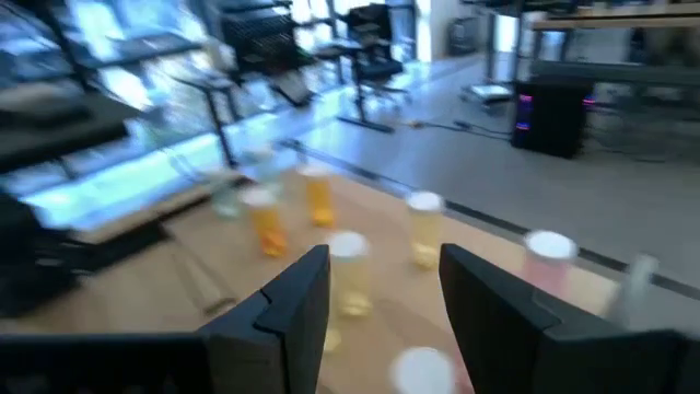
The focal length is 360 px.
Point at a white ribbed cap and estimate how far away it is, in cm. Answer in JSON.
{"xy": [423, 201], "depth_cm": 27.1}
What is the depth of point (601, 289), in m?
0.257
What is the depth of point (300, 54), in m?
2.515
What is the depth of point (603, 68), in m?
2.432
